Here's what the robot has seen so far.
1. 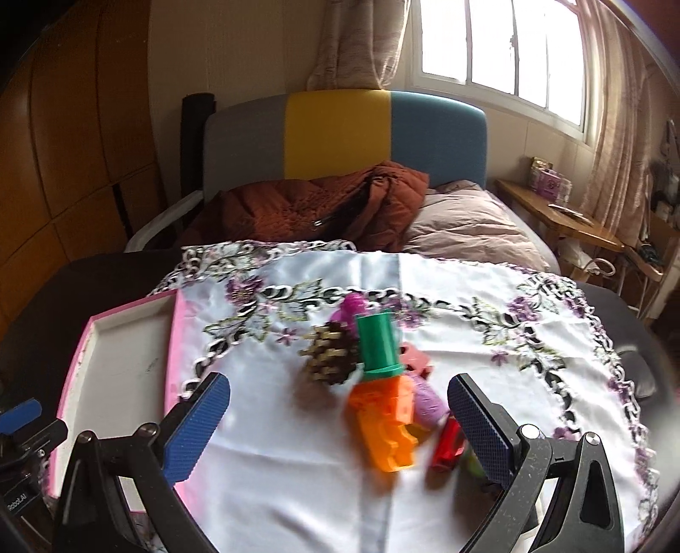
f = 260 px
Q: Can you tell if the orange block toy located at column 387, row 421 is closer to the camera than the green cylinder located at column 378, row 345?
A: Yes.
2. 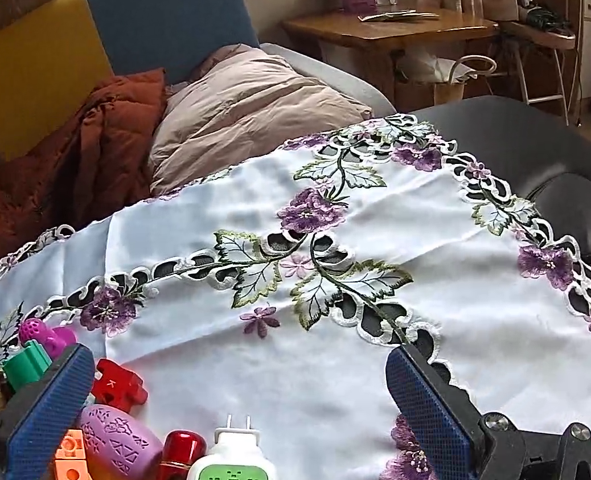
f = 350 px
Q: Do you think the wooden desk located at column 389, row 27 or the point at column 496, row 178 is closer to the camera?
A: The point at column 496, row 178.
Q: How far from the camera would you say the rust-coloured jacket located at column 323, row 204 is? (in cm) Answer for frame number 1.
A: ~66.4 cm.
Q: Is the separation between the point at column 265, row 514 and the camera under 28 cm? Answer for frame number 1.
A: Yes.
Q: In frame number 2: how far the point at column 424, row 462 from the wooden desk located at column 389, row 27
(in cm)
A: ~93.0 cm.
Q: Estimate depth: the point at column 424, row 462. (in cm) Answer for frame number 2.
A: ~16.5 cm.
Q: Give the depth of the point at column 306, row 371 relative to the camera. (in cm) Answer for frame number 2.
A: ~22.4 cm.
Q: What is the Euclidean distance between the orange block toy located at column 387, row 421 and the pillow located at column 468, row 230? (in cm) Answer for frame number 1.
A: ~50.6 cm.
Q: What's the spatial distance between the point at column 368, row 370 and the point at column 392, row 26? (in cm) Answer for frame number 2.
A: ~88.0 cm.
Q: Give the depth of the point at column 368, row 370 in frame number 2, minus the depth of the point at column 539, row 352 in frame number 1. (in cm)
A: -5.9 cm.
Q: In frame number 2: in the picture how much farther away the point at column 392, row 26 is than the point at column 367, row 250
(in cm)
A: ~48.7 cm.
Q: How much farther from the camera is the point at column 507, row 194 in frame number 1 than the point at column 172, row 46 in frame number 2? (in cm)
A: 17.0 cm.
